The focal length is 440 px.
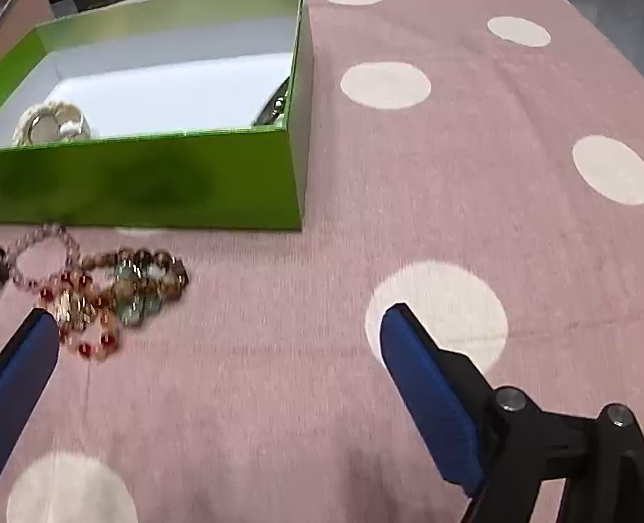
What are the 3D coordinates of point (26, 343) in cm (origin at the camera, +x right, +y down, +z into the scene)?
(-6.7, 2.2, 8.5)

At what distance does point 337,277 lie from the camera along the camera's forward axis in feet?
0.754

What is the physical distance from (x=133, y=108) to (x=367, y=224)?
0.227 meters

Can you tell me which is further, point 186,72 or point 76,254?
point 186,72

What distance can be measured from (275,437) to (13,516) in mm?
139

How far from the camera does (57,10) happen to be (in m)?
1.703

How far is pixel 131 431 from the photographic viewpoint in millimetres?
183

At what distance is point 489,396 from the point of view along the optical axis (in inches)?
3.29

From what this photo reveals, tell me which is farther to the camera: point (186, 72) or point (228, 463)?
point (186, 72)

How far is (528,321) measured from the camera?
20.8 cm

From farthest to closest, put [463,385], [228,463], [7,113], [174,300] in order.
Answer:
1. [7,113]
2. [174,300]
3. [228,463]
4. [463,385]

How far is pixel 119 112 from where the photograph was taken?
1.071 ft

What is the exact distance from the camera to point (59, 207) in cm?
23.8

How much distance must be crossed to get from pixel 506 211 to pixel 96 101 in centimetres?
34.9

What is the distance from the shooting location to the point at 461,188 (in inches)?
10.25

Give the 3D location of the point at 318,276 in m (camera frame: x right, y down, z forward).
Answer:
(-0.002, 0.008, 0.231)

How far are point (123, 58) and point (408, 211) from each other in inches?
12.15

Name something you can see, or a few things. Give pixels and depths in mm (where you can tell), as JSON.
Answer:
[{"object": "silver bangle", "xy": [275, 108]}, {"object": "pink bead bracelet", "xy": [41, 256]}, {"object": "green box", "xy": [123, 186], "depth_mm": 219}, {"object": "cream watch", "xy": [53, 125], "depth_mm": 293}]
